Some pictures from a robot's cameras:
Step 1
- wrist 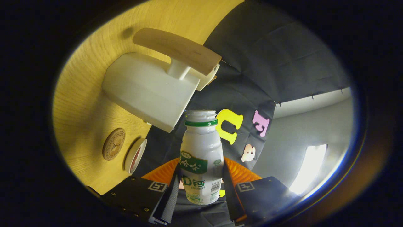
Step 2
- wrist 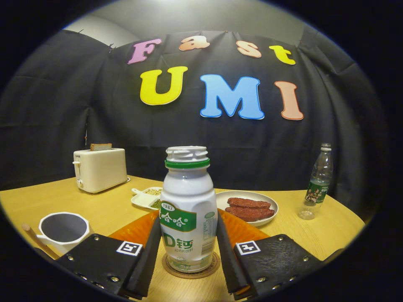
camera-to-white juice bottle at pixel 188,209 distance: 0.093 m
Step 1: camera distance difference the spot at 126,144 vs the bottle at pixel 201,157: 0.169 m
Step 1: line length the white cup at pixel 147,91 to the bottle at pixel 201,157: 0.095 m
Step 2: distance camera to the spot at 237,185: 0.760 m
